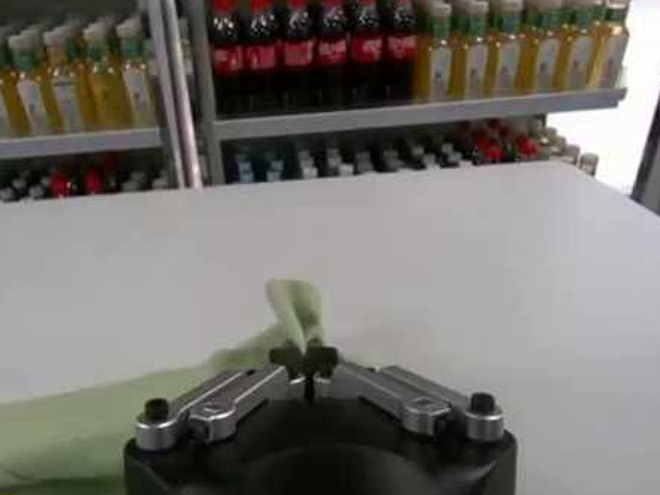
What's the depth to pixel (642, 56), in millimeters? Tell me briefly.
Pixel (642, 56) is at a depth of 1581 mm.

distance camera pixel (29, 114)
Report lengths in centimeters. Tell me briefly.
Seen from the camera, pixel (29, 114) lies at a depth of 97 cm.

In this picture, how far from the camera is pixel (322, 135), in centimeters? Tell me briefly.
The estimated depth of pixel (322, 135) from the camera is 129 cm.

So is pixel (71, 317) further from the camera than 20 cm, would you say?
yes

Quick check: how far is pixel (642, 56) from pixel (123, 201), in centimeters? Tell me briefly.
Measured in 3D, the distance from pixel (642, 56) to pixel (123, 201) is 167 cm.

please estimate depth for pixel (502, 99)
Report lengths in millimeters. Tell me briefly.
The distance between the lens and pixel (502, 99) is 1075 mm.

